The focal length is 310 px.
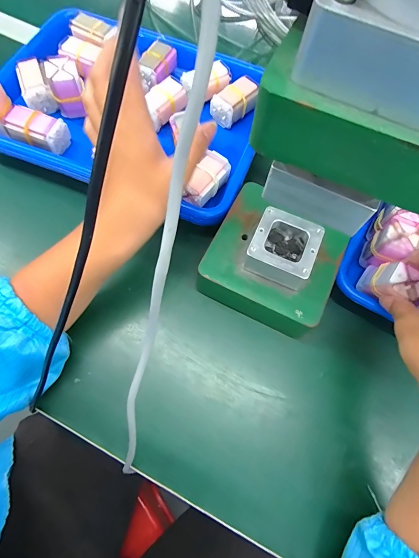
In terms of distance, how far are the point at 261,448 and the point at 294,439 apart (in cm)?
3.3

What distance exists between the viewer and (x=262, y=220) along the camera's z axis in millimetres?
291

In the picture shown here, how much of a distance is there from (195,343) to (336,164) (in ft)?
0.72

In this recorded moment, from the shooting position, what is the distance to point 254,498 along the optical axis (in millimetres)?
272

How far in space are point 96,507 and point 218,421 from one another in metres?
0.22

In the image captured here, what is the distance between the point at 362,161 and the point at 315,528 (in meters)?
0.30

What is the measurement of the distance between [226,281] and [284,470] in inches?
7.08

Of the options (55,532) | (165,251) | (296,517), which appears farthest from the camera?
(55,532)

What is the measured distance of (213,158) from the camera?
0.34 m

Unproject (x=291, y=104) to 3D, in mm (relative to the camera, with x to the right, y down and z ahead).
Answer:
(33, -71, 126)

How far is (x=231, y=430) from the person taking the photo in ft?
0.95

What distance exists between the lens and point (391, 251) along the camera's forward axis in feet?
1.02

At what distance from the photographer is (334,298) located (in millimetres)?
346

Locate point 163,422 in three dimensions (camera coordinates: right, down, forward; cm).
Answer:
(-4.3, 13.4, 29.1)

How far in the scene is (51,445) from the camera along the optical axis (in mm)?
372

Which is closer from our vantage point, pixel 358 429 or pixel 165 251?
pixel 165 251

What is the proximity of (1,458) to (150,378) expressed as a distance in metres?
0.25

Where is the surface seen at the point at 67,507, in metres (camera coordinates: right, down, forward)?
(-0.166, 0.266, 0.362)

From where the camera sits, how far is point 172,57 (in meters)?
0.42

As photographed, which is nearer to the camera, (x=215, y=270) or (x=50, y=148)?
(x=215, y=270)

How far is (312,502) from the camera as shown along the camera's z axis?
0.28 metres

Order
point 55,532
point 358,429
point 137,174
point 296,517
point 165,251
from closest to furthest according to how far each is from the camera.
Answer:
point 165,251 → point 137,174 → point 296,517 → point 358,429 → point 55,532
